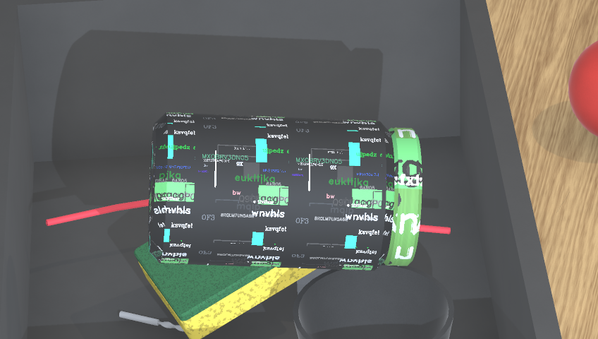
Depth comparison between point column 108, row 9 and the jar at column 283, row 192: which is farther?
Point column 108, row 9

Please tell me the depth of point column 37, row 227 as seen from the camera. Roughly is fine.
1.7 m

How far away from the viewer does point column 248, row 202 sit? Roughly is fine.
1.4 m

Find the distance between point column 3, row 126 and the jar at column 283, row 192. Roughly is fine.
0.2 m

